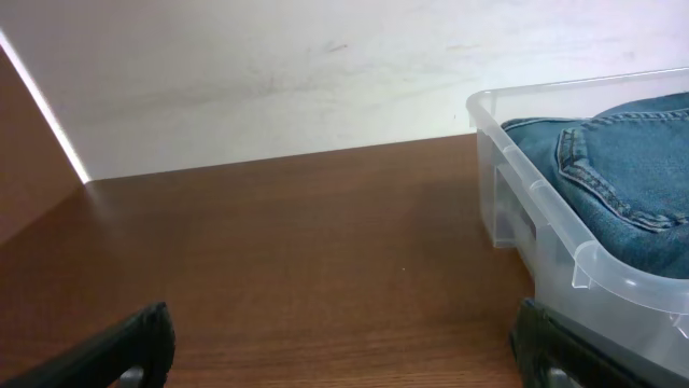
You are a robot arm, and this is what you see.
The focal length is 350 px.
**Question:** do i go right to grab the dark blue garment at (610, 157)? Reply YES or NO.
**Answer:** YES

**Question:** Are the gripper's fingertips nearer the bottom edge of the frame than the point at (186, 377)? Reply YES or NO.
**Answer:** NO

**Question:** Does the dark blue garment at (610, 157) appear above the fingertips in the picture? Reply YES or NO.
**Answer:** YES

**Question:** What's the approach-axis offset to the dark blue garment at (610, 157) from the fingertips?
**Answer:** about 14.9 cm

